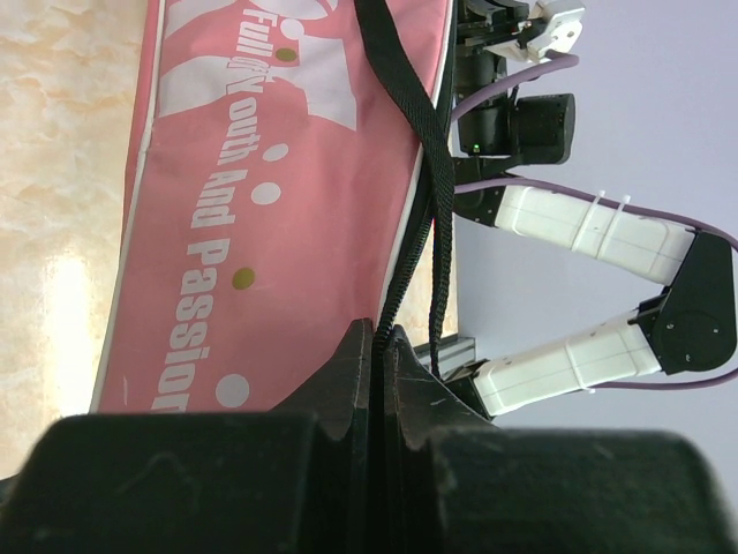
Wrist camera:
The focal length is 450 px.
distance from camera to the strap @ x=437, y=173 - 17.0 centimeters.
distance from camera to pixel x=57, y=357 - 30.0 centimeters.
pixel x=672, y=321 depth (from camera) - 39.9 centimeters.
the cover @ x=265, y=208 range from camera - 18.3 centimeters.
deeper of pixel x=69, y=349 and pixel x=503, y=268 - Pixel x=503, y=268.
